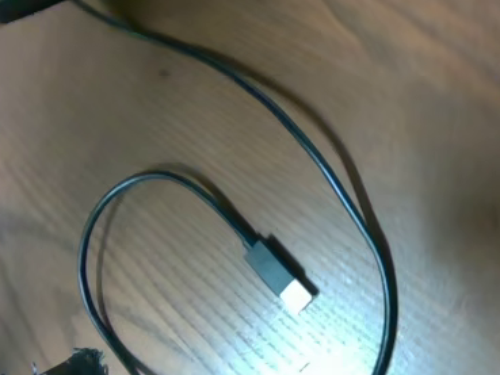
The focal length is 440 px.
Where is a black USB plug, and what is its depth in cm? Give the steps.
Pixel: (277, 268)
Opposite edges: (255, 242), (308, 304)
Apparent span = √((308 − 255)² + (304 − 242)²) = 82 px
Real span ≈ 4.0 cm
Depth = focal length × real span / apparent span = 440 × 4.0 / 82 = 21.5 cm
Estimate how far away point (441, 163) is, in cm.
19.3
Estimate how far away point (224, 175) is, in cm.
23.4
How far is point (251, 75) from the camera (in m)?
0.23
